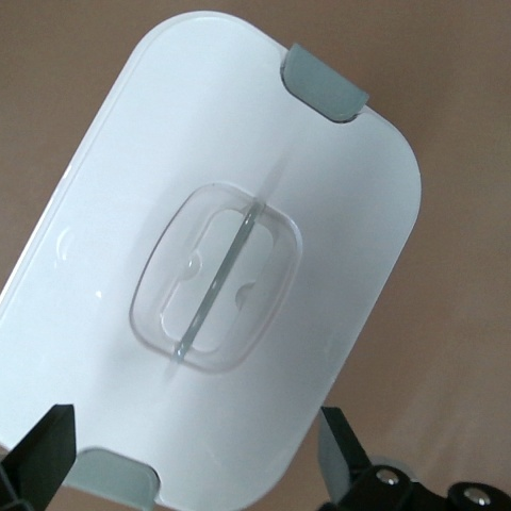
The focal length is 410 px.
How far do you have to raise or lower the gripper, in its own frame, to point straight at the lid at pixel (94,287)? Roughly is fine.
Up by 34 millimetres
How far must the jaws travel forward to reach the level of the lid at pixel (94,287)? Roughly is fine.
113 millimetres
